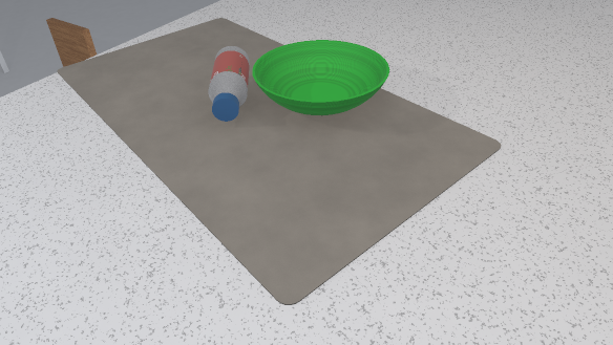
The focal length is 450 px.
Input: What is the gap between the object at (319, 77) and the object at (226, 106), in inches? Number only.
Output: 0.5
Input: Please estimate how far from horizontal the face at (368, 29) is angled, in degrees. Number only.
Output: 0
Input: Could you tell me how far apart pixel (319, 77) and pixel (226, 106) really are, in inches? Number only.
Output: 5.9
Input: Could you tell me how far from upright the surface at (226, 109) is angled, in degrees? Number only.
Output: 0
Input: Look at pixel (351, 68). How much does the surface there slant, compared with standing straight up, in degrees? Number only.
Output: 45
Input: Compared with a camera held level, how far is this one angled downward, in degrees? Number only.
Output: 40
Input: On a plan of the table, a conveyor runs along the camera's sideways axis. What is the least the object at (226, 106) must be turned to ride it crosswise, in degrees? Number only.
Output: 3
